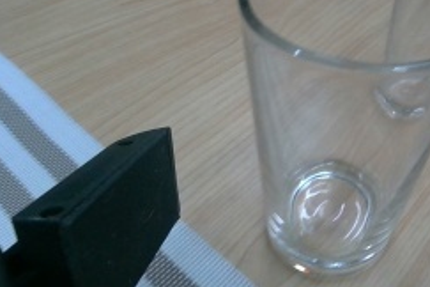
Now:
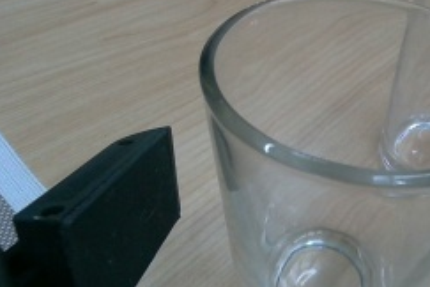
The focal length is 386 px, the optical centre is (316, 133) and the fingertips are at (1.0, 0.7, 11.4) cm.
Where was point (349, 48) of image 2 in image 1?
[349, 6]
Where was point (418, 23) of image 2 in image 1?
out of view
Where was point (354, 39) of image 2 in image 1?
out of view
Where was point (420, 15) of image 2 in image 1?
out of view
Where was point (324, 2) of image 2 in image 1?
out of view
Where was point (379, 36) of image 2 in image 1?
out of view
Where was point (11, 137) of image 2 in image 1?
[52, 93]
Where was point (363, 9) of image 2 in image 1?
out of view
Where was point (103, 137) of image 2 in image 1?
[132, 91]
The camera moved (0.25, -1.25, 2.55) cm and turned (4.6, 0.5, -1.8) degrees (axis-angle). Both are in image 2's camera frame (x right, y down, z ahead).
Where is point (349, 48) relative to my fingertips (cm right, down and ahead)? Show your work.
Same point in image 1: (349, 6)
Lens distortion: small
With the camera's turn undone = (349, 6) rotated by (-4.6, -0.5, 1.8) degrees = (348, 41)
Parallax in y = 41 − 48 = -7 px, too small to triangulate
Depth ≈ 11.7 cm
Right of the camera = (x − centre x) × depth / focal length = (349 − 316) × 11.7 / 386 = 1.0 cm
Down from the camera = (y − centre y) × depth / focal length = (48 − 133) × 11.7 / 386 = -2.6 cm
From the fingertips = (right, down, depth) − fingertips = (1.0, -2.6, 11.7) − (1.0, 0.7, 11.4) = (0.0, -3.3, 0.3) cm
Would the fingertips close on that exact spot? no
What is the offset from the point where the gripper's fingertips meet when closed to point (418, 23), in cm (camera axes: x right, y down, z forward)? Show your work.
Same point in image 1: out of view, so can't triangulate
Depth ≈ 10.7 cm
Right of the camera = (x − centre x) × depth / focal length = (418 − 316) × 10.7 / 386 = 2.8 cm
Down from the camera = (y − centre y) × depth / focal length = (23 − 133) × 10.7 / 386 = -3.0 cm
From the fingertips = (right, down, depth) − fingertips = (2.8, -3.0, 10.7) − (1.0, 0.7, 11.4) = (1.8, -3.7, -0.7) cm
Would the fingertips close on that exact spot? no
